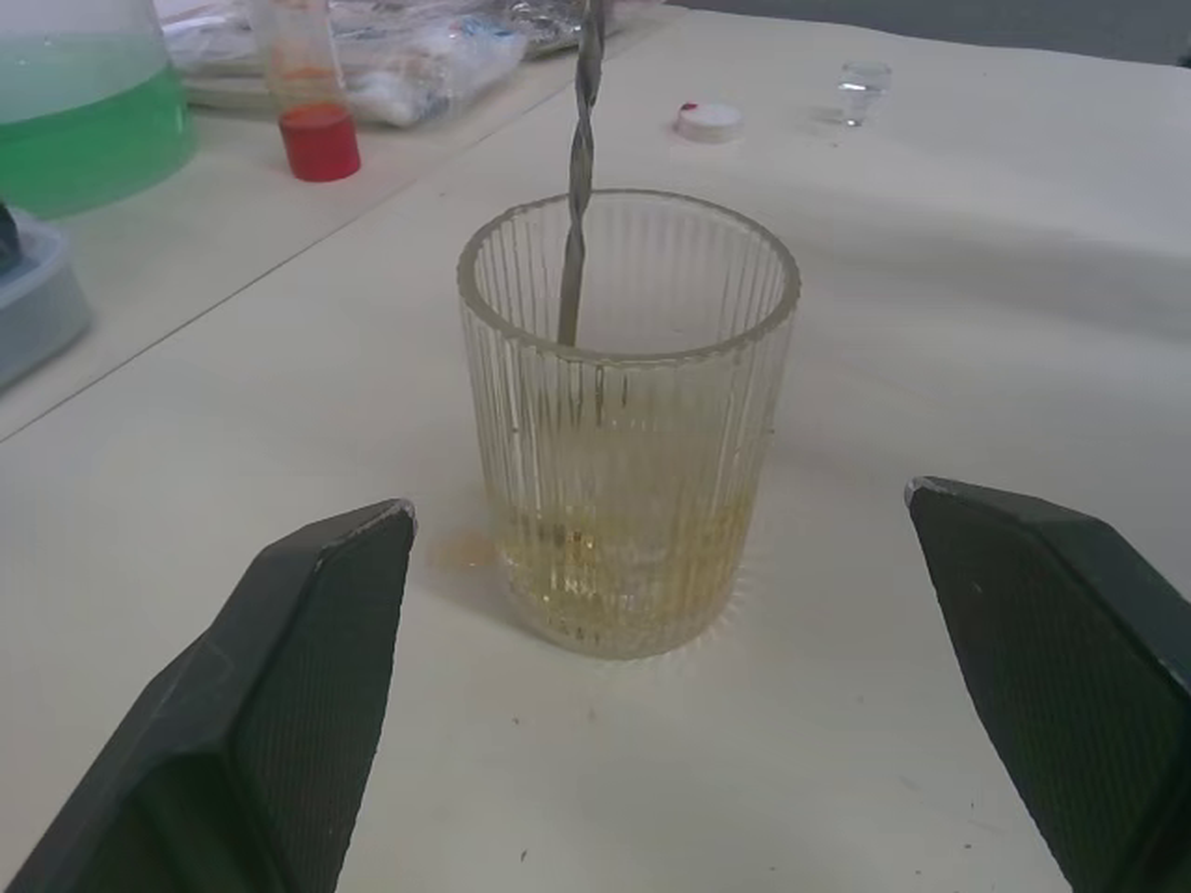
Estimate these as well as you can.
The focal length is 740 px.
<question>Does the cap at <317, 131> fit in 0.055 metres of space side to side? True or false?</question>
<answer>true</answer>
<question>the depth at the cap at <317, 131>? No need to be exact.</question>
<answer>0.37 metres</answer>
